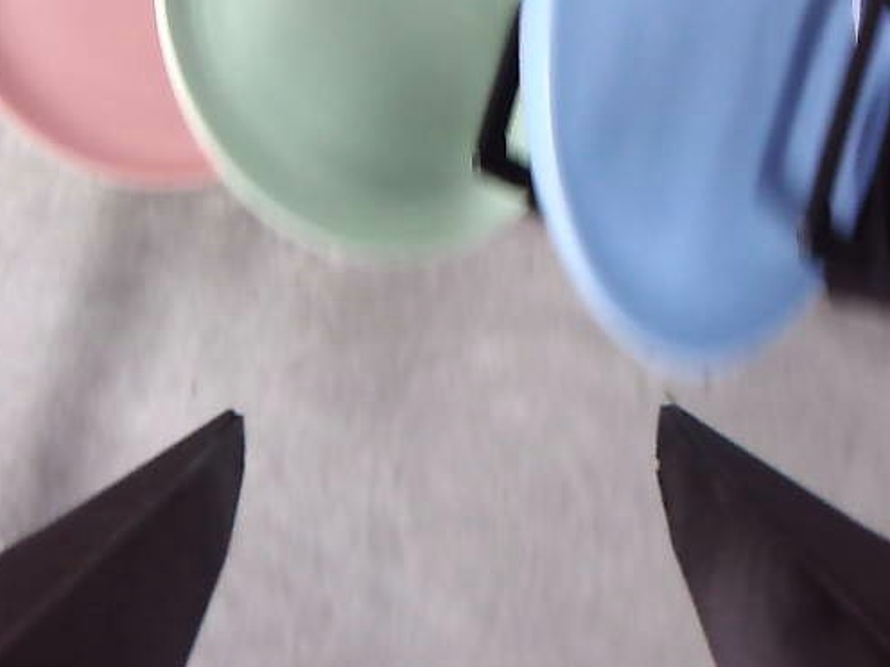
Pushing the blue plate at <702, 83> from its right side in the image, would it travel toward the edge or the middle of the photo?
the middle

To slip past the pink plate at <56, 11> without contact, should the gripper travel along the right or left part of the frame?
right

